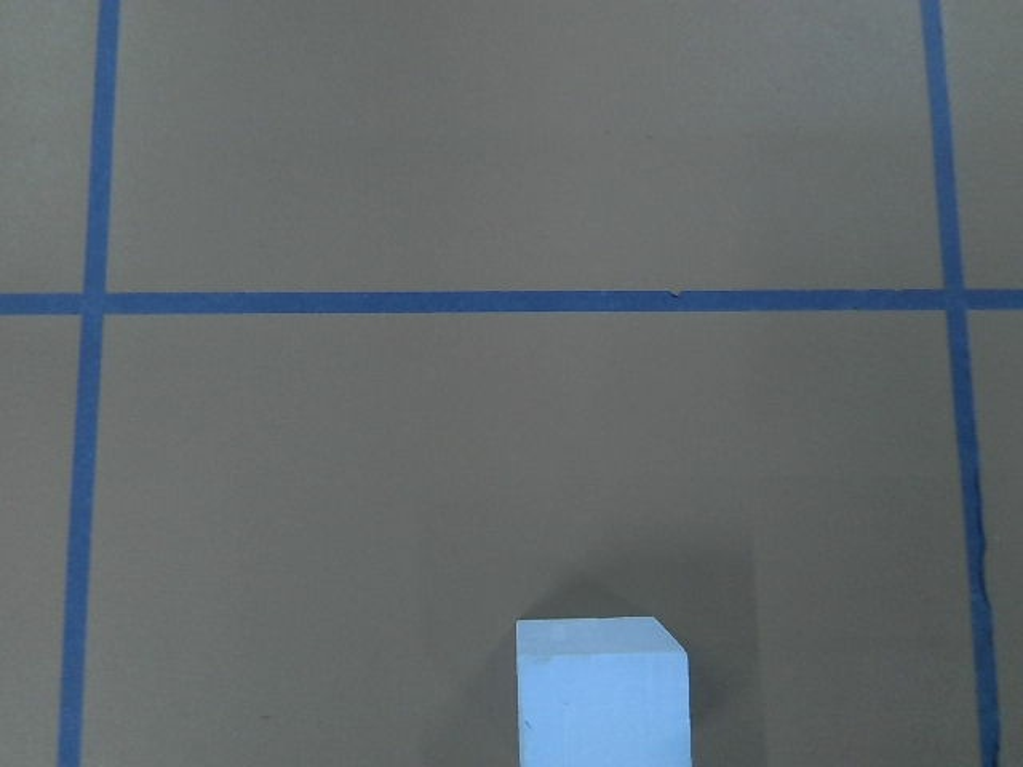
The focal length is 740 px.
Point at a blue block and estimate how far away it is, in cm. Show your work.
Pixel: (601, 679)
Opposite edges: (519, 695), (688, 691)
Size in the image = sqrt((688 - 519)^2 + (695 - 691)^2) = 169 px
True size ≈ 6.0 cm
Depth = focal length * true size / size in the image = 740 * 6.0 / 169 = 26.3 cm
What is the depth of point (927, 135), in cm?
36.2
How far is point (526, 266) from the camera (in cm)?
35.0
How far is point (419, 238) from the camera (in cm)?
35.0
